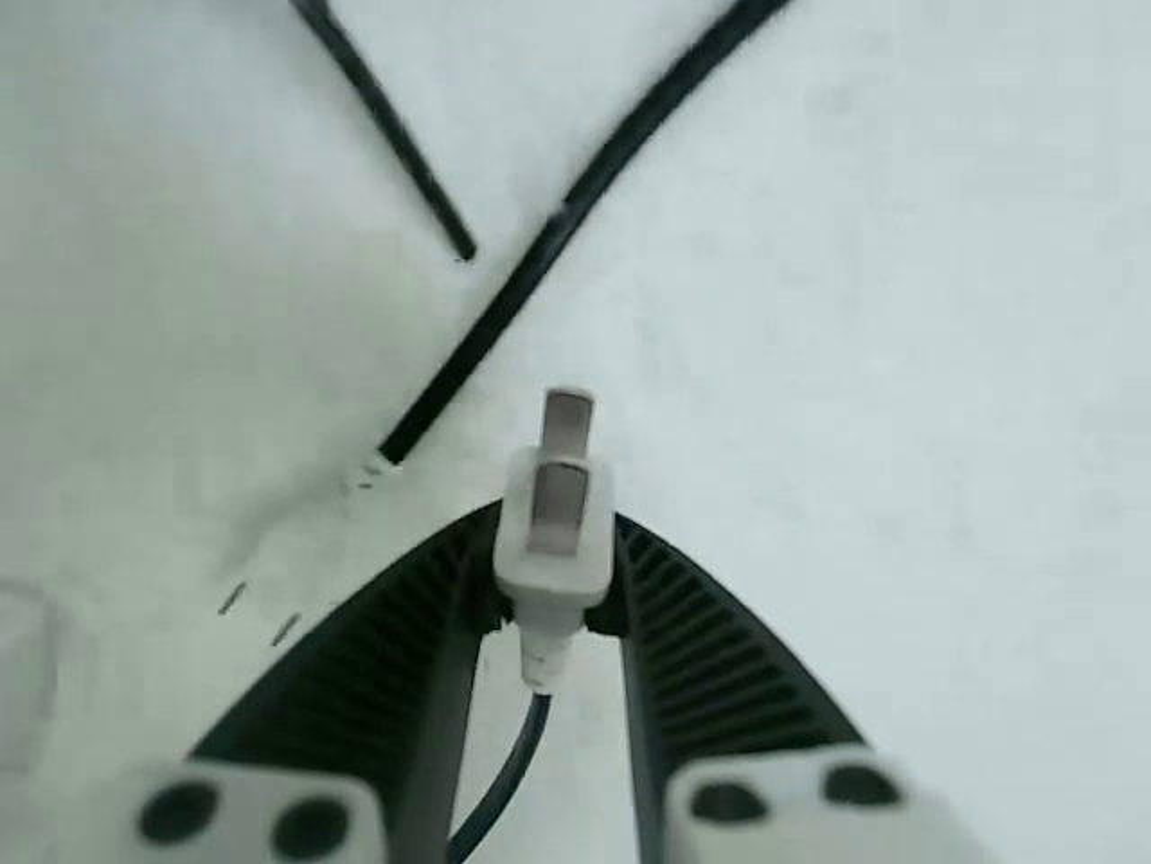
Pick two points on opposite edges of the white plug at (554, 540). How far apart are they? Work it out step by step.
True span ≈ 1.7 cm
Edges: (497, 538), (612, 543)
Span in the image = √((612 − 497)² + (543 − 538)²) = 115 px
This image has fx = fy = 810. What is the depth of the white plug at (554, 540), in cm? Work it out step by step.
Distance from the camera = focal length × true span ÷ span in the image = 810 × 1.7 ÷ 115 = 12.0 cm
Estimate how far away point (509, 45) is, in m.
0.14
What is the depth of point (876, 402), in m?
0.16
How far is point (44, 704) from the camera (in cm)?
20.5
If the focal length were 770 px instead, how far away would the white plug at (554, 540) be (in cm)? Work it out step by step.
Distance from the camera = focal length × true span ÷ span in the image = 770 × 1.7 ÷ 115 = 11.4 cm
